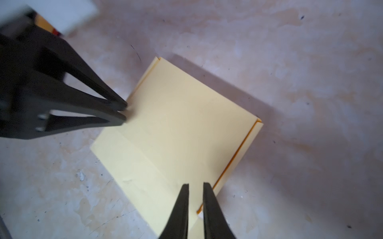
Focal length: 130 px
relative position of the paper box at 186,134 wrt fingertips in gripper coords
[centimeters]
0.6 left, then 0.8 up, then 5.7 forward

